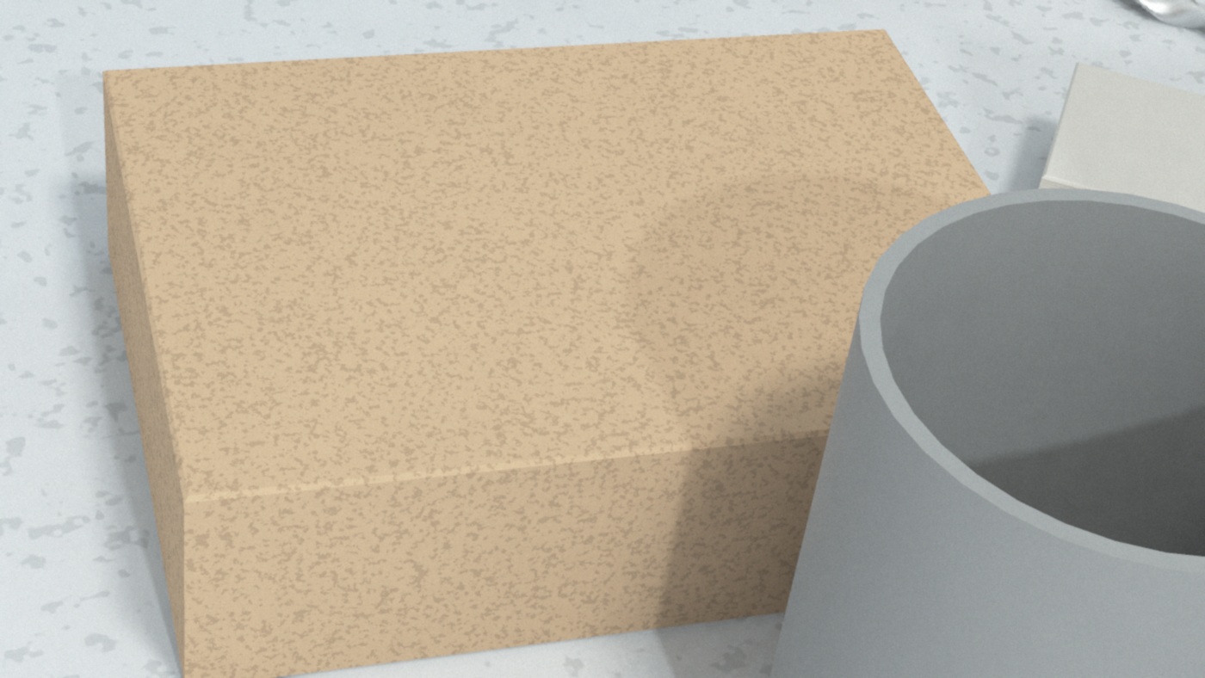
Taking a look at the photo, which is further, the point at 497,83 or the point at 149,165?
the point at 497,83

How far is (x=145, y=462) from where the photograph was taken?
428 millimetres

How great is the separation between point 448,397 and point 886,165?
0.115 metres

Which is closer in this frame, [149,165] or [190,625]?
[190,625]

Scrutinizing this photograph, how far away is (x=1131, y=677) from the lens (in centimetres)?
30.1

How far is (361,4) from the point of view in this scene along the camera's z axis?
22.06 inches

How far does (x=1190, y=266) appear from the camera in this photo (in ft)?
1.154

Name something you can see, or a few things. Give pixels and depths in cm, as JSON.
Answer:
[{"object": "box", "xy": [498, 330], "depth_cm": 40.0}]

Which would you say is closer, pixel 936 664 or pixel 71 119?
pixel 936 664

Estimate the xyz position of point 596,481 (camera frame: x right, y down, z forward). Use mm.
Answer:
(-1, 24, 382)

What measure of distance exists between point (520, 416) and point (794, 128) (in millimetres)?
107

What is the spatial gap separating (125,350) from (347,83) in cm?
6.9

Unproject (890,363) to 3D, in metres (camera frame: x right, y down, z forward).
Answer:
(0.044, 0.004, 0.350)

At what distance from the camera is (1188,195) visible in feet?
1.615

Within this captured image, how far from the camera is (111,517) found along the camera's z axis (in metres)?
0.418

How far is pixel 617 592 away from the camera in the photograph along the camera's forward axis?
0.402m

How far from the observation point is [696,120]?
1.498 ft

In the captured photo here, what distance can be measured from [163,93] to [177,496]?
105 mm
